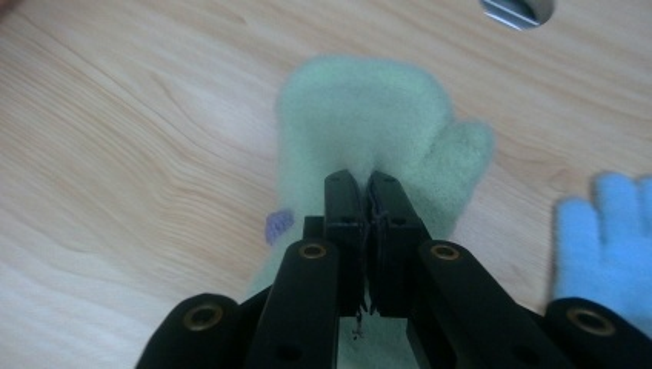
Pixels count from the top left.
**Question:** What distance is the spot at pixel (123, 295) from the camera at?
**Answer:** 15.7 cm.

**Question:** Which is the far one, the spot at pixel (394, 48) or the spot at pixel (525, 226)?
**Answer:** The spot at pixel (394, 48).

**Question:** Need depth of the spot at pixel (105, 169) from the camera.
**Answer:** 17.3 cm.

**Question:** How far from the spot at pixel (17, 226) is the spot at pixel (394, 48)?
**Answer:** 22.2 cm.

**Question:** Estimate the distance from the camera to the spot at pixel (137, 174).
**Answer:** 17.3 cm.

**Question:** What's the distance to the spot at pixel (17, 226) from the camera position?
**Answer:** 16.4 cm.

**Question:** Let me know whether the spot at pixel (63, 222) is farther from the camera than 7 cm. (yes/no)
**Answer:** Yes.

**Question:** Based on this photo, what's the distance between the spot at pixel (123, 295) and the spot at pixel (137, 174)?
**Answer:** 6.0 cm.

